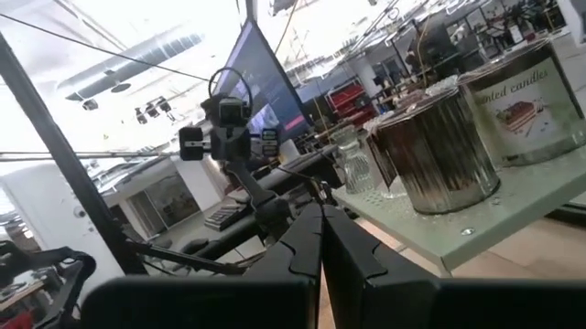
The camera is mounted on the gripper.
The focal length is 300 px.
Distance, the spot at (x=157, y=134) to the spot at (x=81, y=227)?
(A) 1.43m (B) 0.60m (C) 0.92m (D) 0.38m
A
How far is the spot at (x=461, y=57) to the spot at (x=480, y=126)?
(A) 22.58m (B) 4.71m (C) 2.15m (D) 10.31m
B
From this vantage point, how far off is the spot at (x=461, y=57)?
(A) 2.65m (B) 6.51m (C) 1.69m (D) 4.15m
D
Give me the range from the camera to the spot at (x=539, y=70).
(A) 0.24m (B) 0.12m (C) 0.49m (D) 0.99m
A
